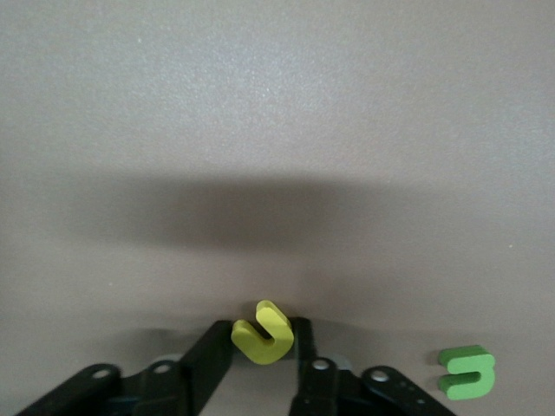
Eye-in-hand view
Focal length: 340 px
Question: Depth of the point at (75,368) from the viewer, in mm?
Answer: 149

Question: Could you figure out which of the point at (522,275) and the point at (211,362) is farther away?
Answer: point at (522,275)

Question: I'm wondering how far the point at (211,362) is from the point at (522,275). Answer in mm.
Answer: 148

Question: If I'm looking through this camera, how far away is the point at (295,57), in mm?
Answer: 132

